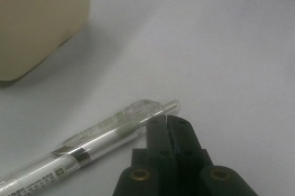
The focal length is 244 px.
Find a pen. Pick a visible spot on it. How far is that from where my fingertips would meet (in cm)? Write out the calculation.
Where the fingertips would meet: pixel (163, 137), depth ≈ 11.4 cm
Pen: pixel (62, 157), depth ≈ 10.2 cm
Forward = object depth - fingertip depth = 10.2 - 11.4 = -1.2 cm
Right of the fingertips ≈ -4.3 cm
Down from the fingertips ≈ 0.8 cm
Straight-line distance = √(forward² + right² + down²) = √((-1.2)² + (-4.3)² + 0.8²) = 4.5 cm
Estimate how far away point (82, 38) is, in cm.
14.8
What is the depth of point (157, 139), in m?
0.09
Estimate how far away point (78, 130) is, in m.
0.12
